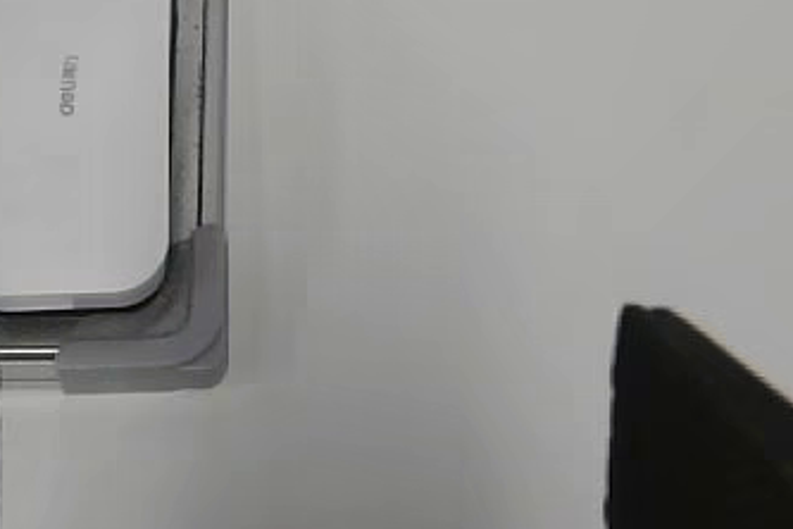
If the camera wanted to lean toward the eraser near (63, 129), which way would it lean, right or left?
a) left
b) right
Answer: a) left
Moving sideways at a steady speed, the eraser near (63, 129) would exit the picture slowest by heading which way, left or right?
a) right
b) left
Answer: a) right
